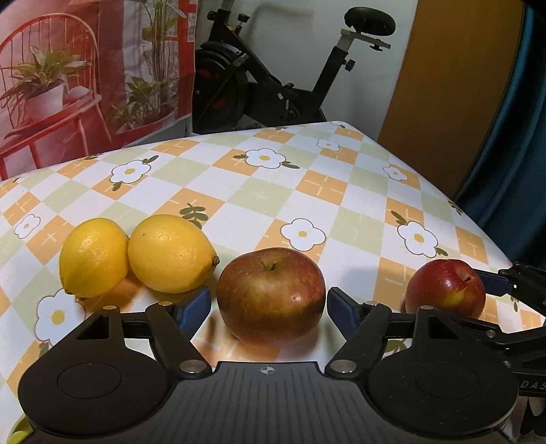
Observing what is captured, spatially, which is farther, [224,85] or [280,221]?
[224,85]

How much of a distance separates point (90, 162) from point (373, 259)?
0.392m

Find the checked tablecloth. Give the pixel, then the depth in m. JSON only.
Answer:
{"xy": [259, 198], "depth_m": 0.276}

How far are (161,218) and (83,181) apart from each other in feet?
0.681

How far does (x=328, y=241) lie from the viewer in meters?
0.241

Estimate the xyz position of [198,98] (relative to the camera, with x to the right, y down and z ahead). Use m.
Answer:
(-0.364, -0.687, 1.166)

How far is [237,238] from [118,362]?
18.0cm

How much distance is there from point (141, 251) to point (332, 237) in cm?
17.3

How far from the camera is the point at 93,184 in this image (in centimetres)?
26.7

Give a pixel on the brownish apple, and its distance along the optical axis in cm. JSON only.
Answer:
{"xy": [271, 295], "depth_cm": 12.5}

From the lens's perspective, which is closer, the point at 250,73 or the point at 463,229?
the point at 463,229

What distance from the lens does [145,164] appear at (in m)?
0.305

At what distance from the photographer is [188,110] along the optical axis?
3.695 feet

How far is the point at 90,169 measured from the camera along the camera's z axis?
0.291 meters

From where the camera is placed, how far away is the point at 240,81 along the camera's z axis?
41.35 inches

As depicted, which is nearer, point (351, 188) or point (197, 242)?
point (197, 242)

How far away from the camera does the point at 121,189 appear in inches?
10.39

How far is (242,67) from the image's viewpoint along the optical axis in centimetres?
100.5

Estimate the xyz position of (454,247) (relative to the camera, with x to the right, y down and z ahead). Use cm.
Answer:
(23.0, 2.0, 25.5)
